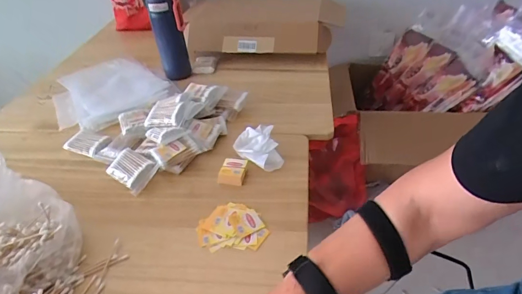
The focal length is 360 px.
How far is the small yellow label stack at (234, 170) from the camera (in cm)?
61.8
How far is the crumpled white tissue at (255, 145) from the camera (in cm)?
64.3
